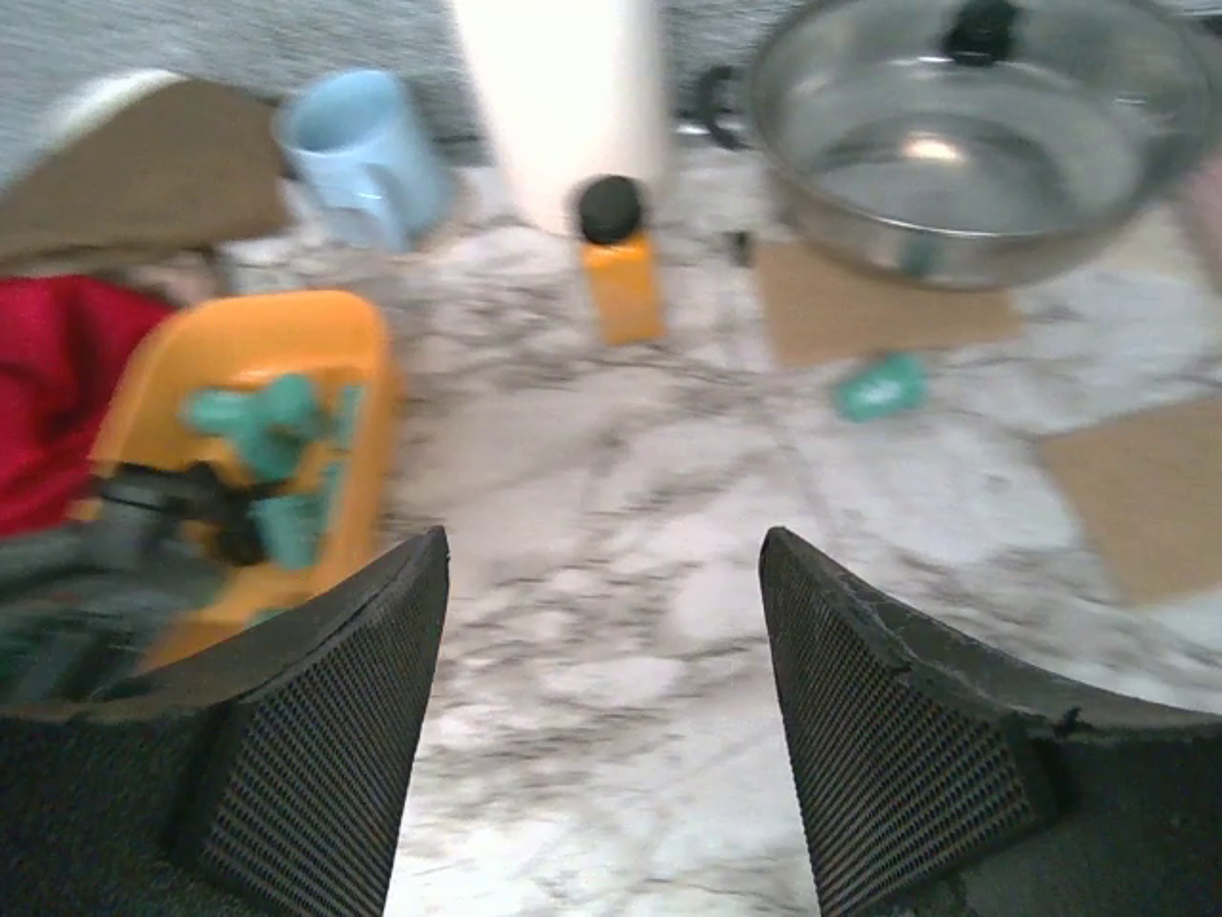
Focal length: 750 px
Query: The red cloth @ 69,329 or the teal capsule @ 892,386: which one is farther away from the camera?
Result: the red cloth
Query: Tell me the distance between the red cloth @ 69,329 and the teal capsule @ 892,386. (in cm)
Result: 53 centimetres
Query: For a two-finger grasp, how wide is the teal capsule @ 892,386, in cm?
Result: 3 centimetres
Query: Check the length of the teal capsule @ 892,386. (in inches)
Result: 2 inches
